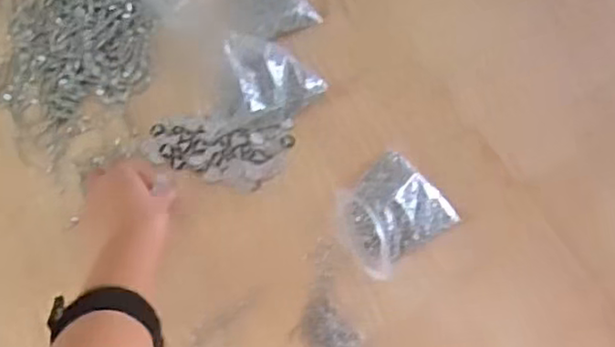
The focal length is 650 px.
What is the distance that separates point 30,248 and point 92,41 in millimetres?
219

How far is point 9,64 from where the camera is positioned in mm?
632

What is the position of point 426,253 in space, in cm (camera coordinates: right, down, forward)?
(10.8, 7.2, 60.7)

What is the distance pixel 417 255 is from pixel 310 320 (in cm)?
11.7

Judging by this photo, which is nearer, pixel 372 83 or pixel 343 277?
pixel 343 277

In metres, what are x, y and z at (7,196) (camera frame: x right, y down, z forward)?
(-0.272, 0.021, 0.578)

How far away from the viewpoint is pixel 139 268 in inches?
18.03

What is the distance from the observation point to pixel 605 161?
681 millimetres

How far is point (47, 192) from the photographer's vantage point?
580 millimetres

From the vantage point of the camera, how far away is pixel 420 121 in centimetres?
67.1

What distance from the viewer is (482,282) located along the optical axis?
60.1 centimetres

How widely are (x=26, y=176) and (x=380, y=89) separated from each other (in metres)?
0.361

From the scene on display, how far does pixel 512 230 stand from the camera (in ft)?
2.053

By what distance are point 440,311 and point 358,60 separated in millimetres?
275

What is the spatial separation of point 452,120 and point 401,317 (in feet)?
0.705

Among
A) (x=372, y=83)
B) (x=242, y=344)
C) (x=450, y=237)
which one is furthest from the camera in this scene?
(x=372, y=83)

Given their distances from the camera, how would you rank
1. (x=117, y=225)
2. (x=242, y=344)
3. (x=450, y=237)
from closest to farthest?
(x=117, y=225) → (x=242, y=344) → (x=450, y=237)

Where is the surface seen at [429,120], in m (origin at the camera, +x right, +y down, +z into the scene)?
(0.123, -0.054, 0.673)

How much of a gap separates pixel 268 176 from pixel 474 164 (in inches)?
8.00

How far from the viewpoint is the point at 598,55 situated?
749mm

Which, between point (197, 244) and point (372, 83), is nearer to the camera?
point (197, 244)

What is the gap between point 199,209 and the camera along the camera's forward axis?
590 millimetres
